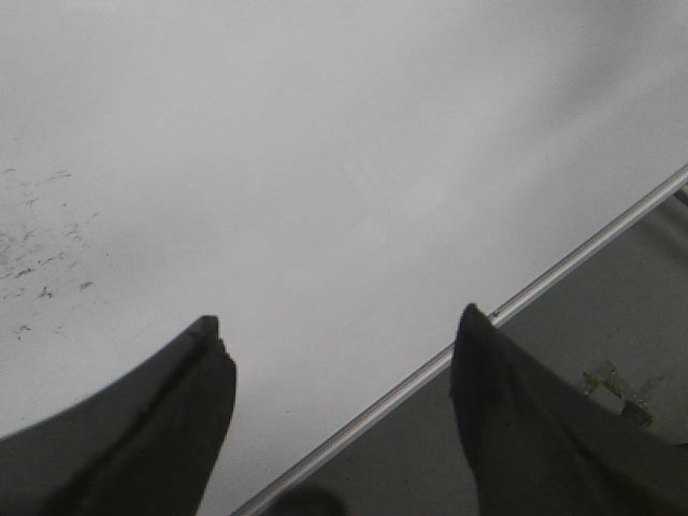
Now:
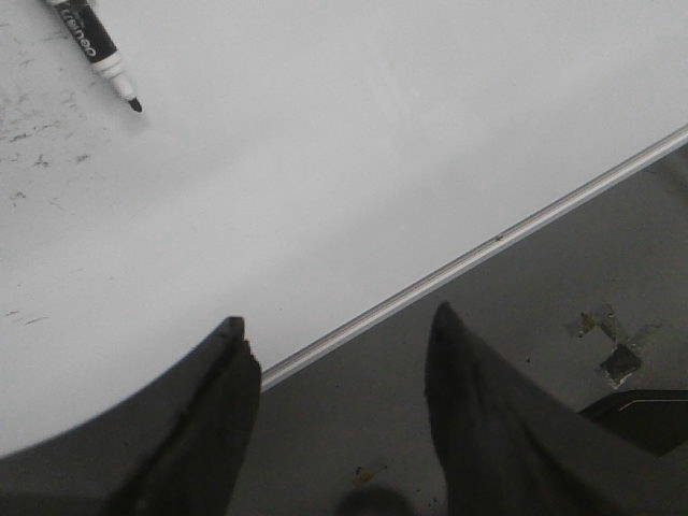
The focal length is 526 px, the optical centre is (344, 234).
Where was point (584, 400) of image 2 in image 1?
hidden
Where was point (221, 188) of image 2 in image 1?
[222, 297]
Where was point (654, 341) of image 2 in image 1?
[660, 394]
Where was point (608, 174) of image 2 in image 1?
[589, 241]
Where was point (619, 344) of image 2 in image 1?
[626, 401]
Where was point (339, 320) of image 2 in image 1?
[347, 416]
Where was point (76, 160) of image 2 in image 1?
[80, 288]
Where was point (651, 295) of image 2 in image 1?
[649, 346]
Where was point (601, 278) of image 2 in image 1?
[597, 335]
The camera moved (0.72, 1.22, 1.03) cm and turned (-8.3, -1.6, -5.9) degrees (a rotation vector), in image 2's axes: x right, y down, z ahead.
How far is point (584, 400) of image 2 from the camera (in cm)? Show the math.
Match in image 1: hidden, so can't triangulate
Depth ≈ 101.9 cm
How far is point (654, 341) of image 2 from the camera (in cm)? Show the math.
Match in image 1: (660, 394)
Lens distortion: small
Corrected for the turn = (660, 394) rotated by (8.3, 1.6, 5.9) degrees = (654, 347)
Disparity in y = 347 − 341 = 6 px, too small to triangulate
Depth ≈ 103.4 cm
